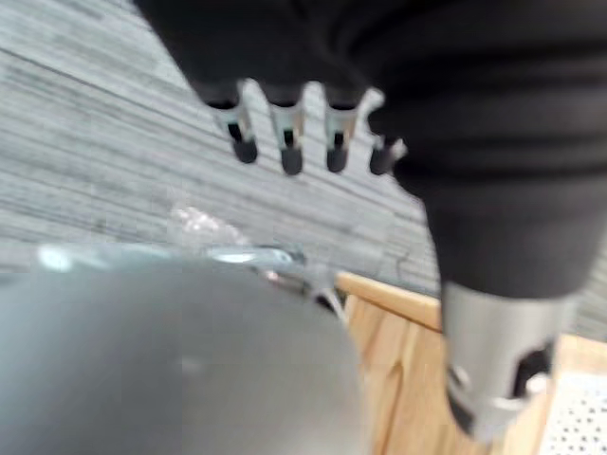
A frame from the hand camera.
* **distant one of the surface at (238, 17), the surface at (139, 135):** surface at (139, 135)
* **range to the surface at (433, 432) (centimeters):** 37
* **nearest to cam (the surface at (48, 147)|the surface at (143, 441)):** surface at (143, 441)
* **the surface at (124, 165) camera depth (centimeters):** 51
